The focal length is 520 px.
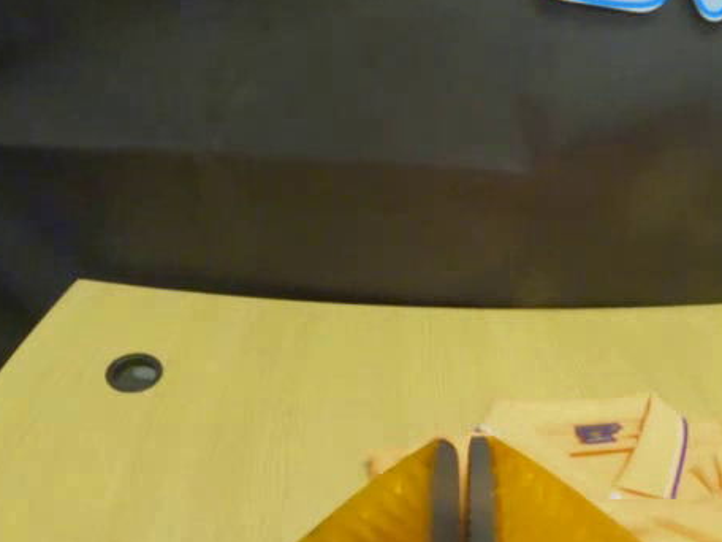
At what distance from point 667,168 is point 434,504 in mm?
489

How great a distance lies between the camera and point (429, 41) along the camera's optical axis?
0.41 meters

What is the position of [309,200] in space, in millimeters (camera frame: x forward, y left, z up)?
(504, 53, 79)

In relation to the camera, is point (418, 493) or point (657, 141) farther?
point (657, 141)

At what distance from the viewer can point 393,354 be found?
49.1 centimetres

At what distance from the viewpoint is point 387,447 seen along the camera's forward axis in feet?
1.26

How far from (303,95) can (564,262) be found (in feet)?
1.11

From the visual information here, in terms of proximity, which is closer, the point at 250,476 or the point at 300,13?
the point at 250,476

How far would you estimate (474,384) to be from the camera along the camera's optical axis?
450 millimetres

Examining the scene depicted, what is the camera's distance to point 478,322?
53.5 centimetres

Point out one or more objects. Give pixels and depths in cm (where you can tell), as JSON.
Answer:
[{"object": "striped collar", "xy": [659, 438], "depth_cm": 33.9}, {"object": "orange polo shirt", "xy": [713, 501]}, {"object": "light wooden counter", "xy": [192, 460], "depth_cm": 36.3}]

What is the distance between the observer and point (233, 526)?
0.31 m

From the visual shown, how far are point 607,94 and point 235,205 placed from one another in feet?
1.30

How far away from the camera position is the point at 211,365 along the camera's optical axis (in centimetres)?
46.9

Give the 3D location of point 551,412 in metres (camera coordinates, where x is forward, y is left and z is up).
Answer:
(0.400, -0.158, -0.143)

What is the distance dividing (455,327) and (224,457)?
0.28 meters

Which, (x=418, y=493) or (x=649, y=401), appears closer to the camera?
(x=418, y=493)

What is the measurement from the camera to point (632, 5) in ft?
1.19
